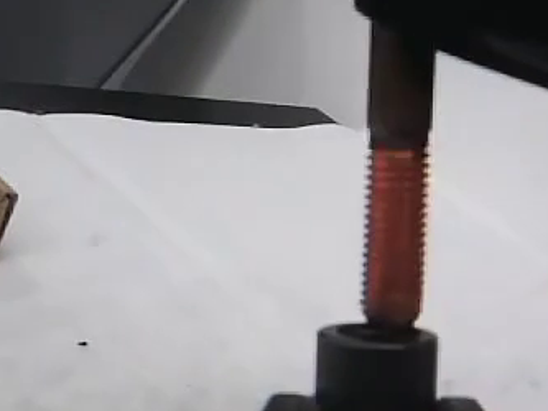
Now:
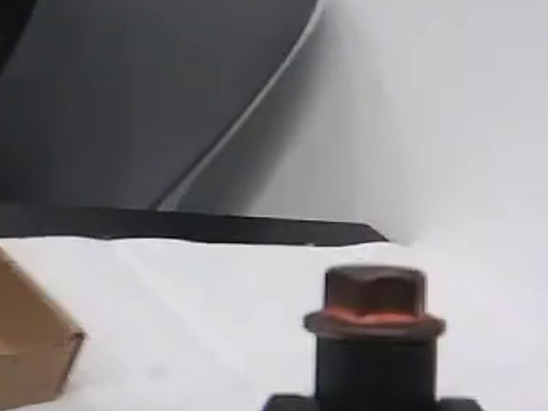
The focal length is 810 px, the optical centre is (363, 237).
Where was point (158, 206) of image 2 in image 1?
[99, 91]
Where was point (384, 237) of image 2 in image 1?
[333, 120]
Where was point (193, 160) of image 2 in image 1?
[134, 42]
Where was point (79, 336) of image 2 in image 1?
[11, 197]
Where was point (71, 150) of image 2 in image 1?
[5, 34]
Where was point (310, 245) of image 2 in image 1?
[257, 126]
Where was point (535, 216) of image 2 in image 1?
[486, 97]
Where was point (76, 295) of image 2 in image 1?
[7, 166]
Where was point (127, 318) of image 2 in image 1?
[62, 189]
